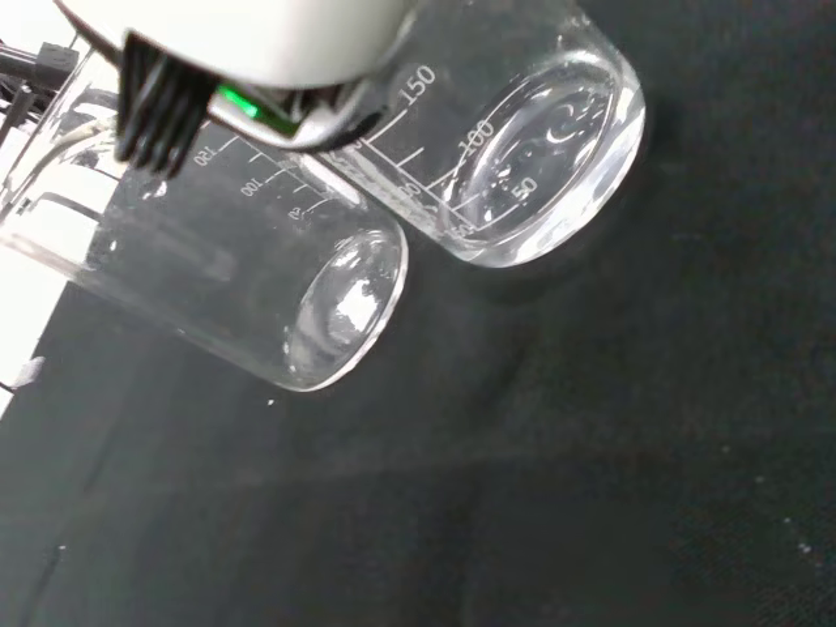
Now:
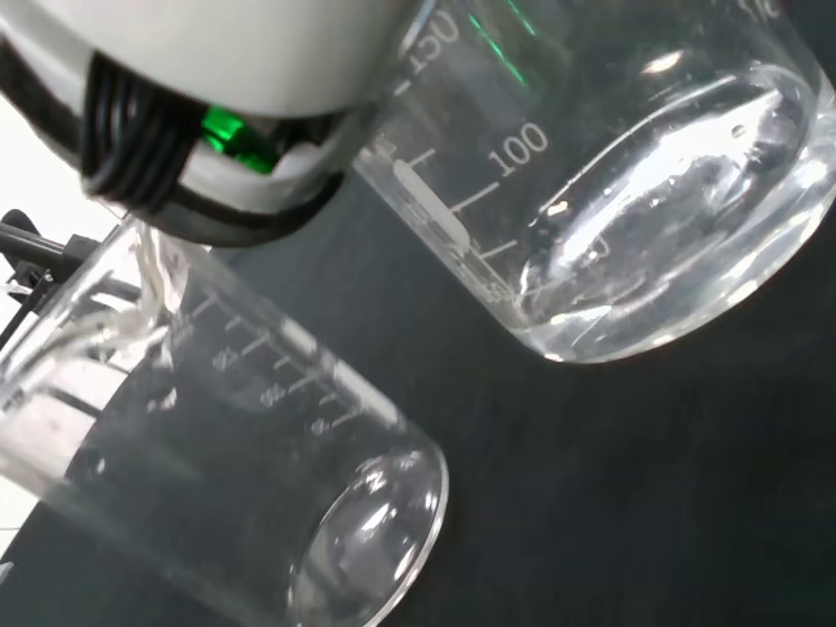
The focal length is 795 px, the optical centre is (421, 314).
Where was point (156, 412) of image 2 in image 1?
[152, 199]
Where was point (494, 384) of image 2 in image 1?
hidden
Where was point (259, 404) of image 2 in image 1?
[241, 194]
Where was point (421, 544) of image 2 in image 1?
[386, 300]
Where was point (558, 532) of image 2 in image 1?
[490, 284]
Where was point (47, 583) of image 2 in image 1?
[84, 365]
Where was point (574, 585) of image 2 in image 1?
[499, 322]
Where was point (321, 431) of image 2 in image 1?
[298, 217]
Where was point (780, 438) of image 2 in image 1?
[657, 195]
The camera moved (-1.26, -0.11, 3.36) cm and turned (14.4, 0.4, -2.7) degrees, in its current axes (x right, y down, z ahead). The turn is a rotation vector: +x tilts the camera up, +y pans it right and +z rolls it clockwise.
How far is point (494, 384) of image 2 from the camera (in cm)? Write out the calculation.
In image 1: hidden, so can't triangulate
Depth by eye ≈ 21.4 cm
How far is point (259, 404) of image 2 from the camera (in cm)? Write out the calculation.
In image 1: (241, 194)
Lens distortion: small
Corrected for the turn = (241, 194) rotated by (-14.4, -0.4, 2.7) degrees = (238, 386)
Shift in x = 238 − 259 = -21 px
Pixels from centre = 238 − 421 = -183 px
Depth = (focal length × move right − pixels from centre × move ahead) ÷ shift = (795 × (-1.26) − (-183) × 3.36) ÷ (-21) = (-1001.7 − (-614.88)) ÷ (-21) = -386.82 ÷ (-21) = 18.4 cm
